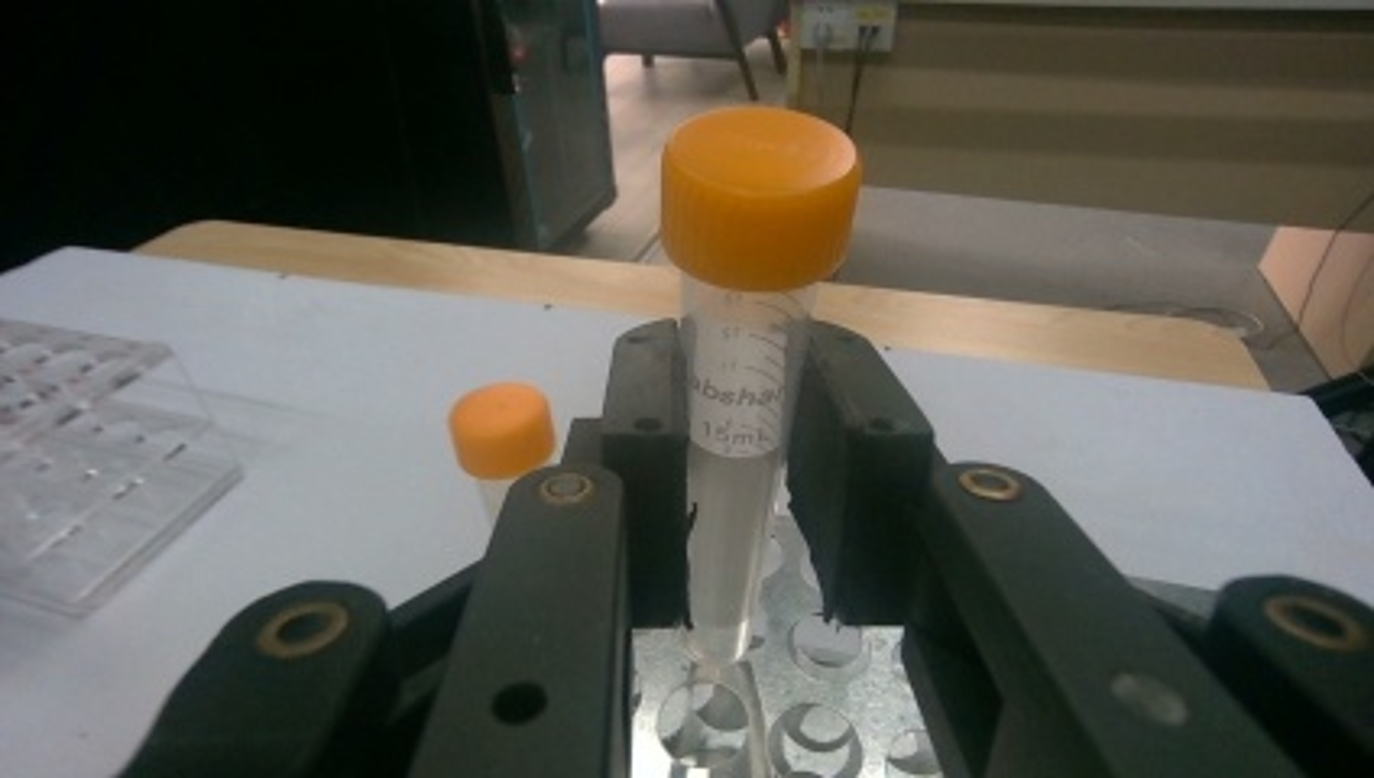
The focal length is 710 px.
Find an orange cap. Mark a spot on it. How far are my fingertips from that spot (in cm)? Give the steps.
Where the fingertips would meet: pixel (742, 430), depth ≈ 11.2 cm
Orange cap: pixel (759, 163), depth ≈ 6.3 cm
Ahead = object depth - fingertip depth = 6.3 - 11.2 = -4.9 cm
Right of the fingertips ≈ -0.2 cm
Down from the fingertips ≈ -2.7 cm
Total distance = sqrt(ahead^2 + right^2 + down^2) = sqrt((-4.9)^2 + (-0.2)^2 + (-2.7)^2) = 5.6 cm
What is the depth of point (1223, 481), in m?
0.293
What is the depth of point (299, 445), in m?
0.336
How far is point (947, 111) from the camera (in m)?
1.348
